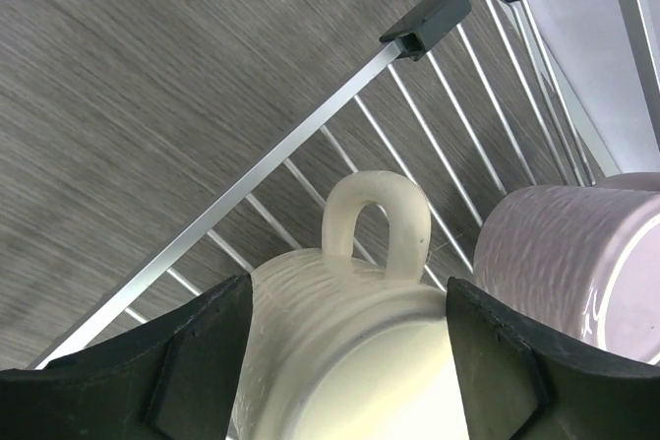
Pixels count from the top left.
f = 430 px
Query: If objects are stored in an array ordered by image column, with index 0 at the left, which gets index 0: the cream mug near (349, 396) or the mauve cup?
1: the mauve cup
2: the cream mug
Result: 2
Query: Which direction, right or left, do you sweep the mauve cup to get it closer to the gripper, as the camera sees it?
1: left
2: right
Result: 1
